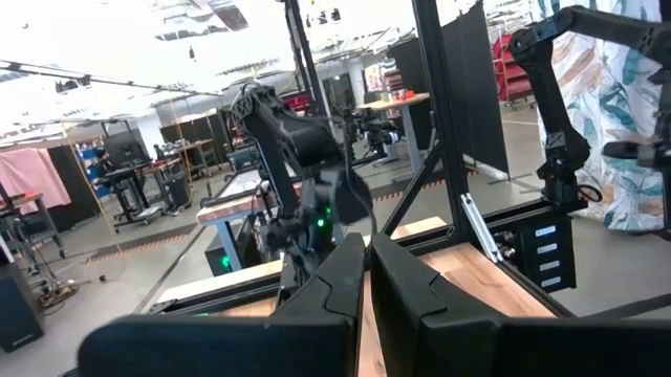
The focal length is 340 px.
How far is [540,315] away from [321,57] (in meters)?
4.823

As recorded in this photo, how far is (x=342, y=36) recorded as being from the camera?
186.82 inches

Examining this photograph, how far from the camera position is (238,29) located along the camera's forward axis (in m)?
4.748

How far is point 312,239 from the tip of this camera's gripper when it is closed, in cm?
40.5

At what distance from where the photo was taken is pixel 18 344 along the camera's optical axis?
273.1 centimetres

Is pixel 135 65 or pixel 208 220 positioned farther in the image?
pixel 135 65

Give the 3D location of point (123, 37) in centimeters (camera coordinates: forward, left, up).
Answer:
(433.2, 276.4, 199.0)

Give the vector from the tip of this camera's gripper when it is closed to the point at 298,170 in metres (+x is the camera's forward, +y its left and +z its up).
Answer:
(0.394, 0.068, 0.050)

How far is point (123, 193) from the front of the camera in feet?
16.845

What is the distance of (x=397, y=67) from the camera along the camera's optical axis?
13.321 feet

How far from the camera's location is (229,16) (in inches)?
184.10

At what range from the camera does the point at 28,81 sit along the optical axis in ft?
13.986

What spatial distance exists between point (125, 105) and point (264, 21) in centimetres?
234.8

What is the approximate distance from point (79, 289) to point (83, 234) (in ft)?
6.988

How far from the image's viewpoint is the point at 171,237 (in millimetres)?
4449

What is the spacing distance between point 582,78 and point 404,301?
264.8 cm

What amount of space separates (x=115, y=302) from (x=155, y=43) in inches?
134.02

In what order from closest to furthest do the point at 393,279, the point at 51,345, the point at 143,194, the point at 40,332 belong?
the point at 393,279 < the point at 51,345 < the point at 40,332 < the point at 143,194

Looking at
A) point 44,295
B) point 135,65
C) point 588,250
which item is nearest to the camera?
point 588,250

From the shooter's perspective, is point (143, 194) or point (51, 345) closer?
point (51, 345)

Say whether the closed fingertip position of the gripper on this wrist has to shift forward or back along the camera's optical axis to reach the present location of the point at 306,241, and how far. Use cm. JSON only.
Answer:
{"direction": "forward", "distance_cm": 40.4}

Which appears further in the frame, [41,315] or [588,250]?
[41,315]

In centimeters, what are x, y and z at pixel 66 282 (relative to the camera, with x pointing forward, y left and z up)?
(373.7, 301.6, -101.3)

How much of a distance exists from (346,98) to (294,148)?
186.19 inches

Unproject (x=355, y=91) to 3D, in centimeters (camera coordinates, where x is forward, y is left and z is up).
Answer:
(508.2, -27.4, 149.3)

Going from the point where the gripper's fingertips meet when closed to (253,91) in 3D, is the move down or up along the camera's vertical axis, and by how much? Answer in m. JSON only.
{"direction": "up", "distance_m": 0.202}

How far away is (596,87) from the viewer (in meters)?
2.043
